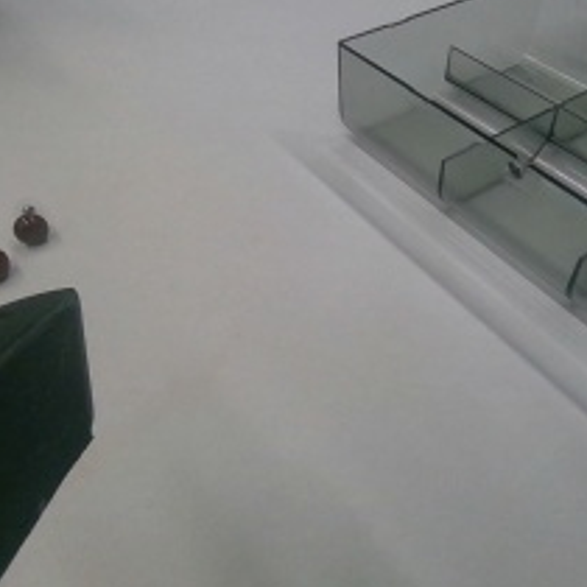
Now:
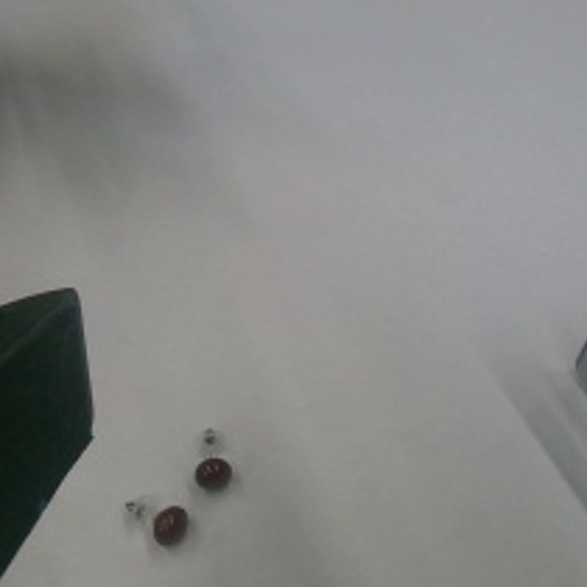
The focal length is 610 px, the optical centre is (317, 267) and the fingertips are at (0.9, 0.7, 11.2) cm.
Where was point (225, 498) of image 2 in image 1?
[44, 250]
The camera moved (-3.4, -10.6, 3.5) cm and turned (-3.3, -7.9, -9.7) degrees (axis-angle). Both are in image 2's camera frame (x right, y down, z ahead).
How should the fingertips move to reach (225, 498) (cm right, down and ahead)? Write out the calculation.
Match in image 1: (44, 250)
Lens distortion: small
With the camera's turn undone = (44, 250) rotated by (3.3, 7.9, 9.7) degrees = (147, 180)
Parallax in y = 180 - 498 = -318 px
Pixels from centre = 180 - 267 = -87 px
Depth = (focal length * move down - pixels from centre * move ahead) / parallax = (610 * (-10.6) - (-87) * 3.5) / (-318) = (-6466 - (-304.5)) / (-318) = -6161.5 / (-318) = 19.4 cm
Right of the camera = (x - centre x) * depth / focal length = (225 - 317) * 19.4 / 610 = -2.9 cm
Down from the camera = (y - centre y) * depth / focal length = (498 - 267) * 19.4 / 610 = 7.3 cm
From the fingertips = (right, down, depth) - fingertips = (-2.9, 7.3, 19.4) - (0.9, 0.7, 11.2) = (-3.8, 6.6, 8.2) cm
If I closed now, would that point be between the fingertips? no
